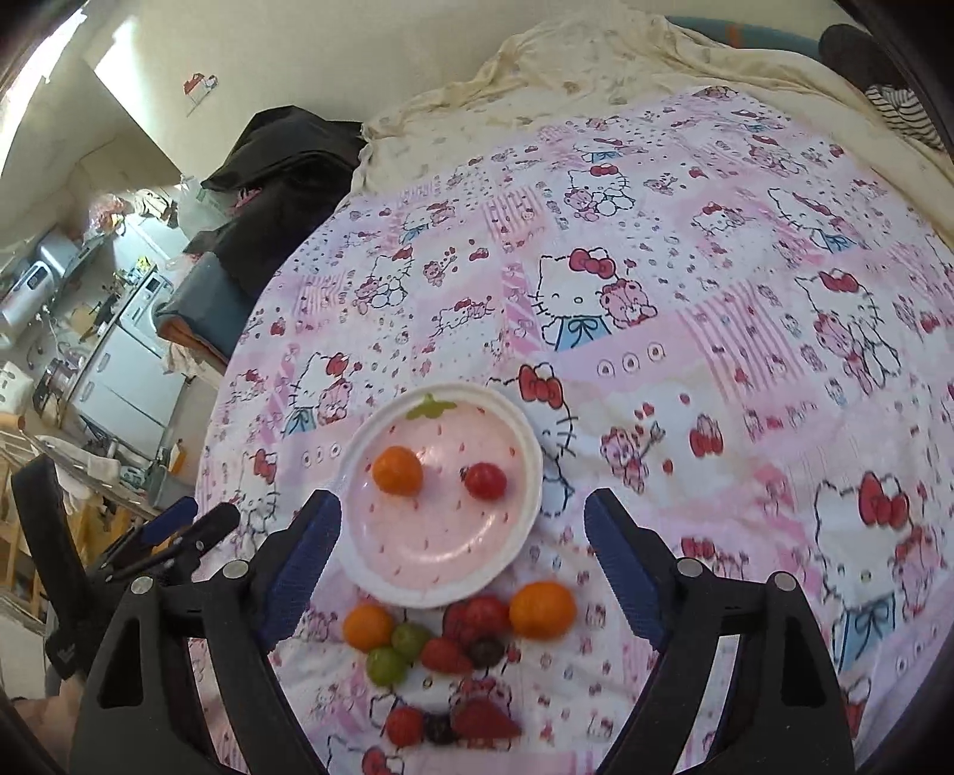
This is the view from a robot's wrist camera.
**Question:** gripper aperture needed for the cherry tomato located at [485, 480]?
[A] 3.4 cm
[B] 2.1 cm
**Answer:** A

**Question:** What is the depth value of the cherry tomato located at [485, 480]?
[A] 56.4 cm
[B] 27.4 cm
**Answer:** B

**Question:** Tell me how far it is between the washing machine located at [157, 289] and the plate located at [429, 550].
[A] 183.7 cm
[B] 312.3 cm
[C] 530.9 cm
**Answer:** B

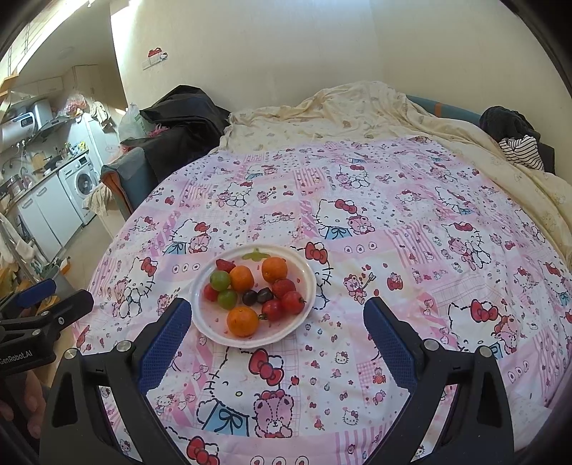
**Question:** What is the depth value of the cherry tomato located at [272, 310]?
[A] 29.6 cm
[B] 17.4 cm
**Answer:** A

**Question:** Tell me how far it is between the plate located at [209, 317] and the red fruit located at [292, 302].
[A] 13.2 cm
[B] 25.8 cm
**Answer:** A

